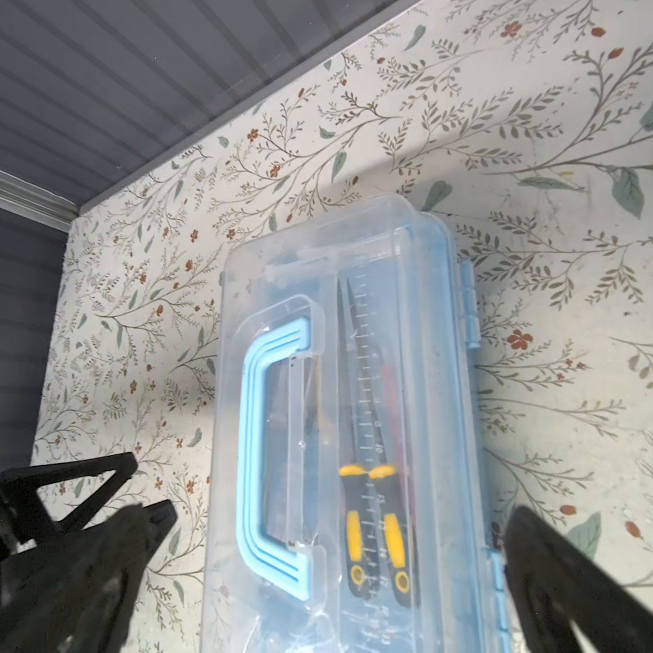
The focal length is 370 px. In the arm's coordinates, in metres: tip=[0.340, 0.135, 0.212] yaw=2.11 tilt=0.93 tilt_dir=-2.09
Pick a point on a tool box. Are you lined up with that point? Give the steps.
Tool box: pixel (353, 559)
Where the gripper would land if lowered straight down: (446, 483)
Offset right in the picture ≈ -0.048 m
Offset up in the picture ≈ -0.035 m
Picture right, in the arm's axes = (cos(yaw), sin(yaw)) = (cos(2.11), sin(2.11)) = (-0.513, 0.858)
Picture up, in the arm's axes = (-sin(yaw), cos(yaw)) = (-0.858, -0.513)
Move = offset right · picture right + offset up · picture up = -0.048 · (-0.513, 0.858) + (-0.035) · (-0.858, -0.513) = (0.055, -0.023) m
Goal = tip + move = (0.340, 0.135) + (0.055, -0.023) = (0.395, 0.112) m
Length of the move = √(0.055² + (-0.023)²) = 0.060 m
Lined up (within 0.02 m)? 0.060 ≥ 0.02, so no
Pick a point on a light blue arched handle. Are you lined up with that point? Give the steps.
Light blue arched handle: pixel (281, 565)
Where the gripper would land if lowered straight down: (446, 483)
Offset right in the picture ≈ -0.077 m
Offset up in the picture ≈ -0.038 m
Picture right, in the arm's axes = (cos(yaw), sin(yaw)) = (cos(2.11), sin(2.11)) = (-0.513, 0.858)
Picture up, in the arm's axes = (-sin(yaw), cos(yaw)) = (-0.858, -0.513)
Move = offset right · picture right + offset up · picture up = -0.077 · (-0.513, 0.858) + (-0.038) · (-0.858, -0.513) = (0.072, -0.047) m
Goal = tip + move = (0.340, 0.135) + (0.072, -0.047) = (0.412, 0.088) m
Length of the move = √(0.072² + (-0.047)²) = 0.086 m
Lined up (within 0.02 m)? 0.086 ≥ 0.02, so no
